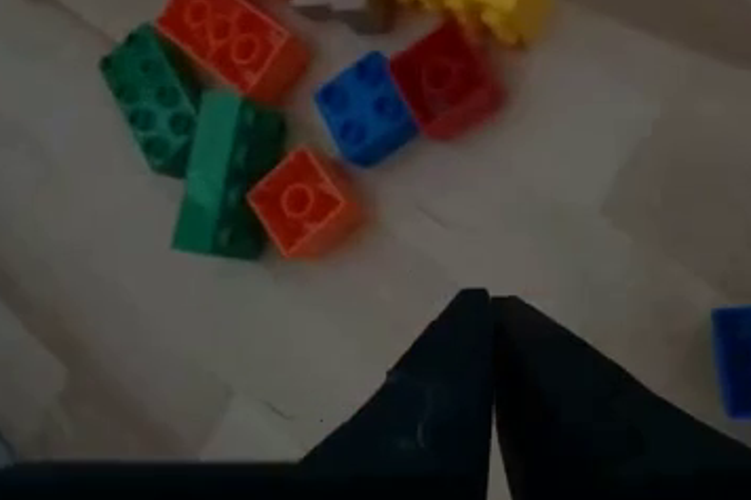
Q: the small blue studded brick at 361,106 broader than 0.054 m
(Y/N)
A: N.
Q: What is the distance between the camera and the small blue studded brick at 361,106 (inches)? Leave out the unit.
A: 10.3
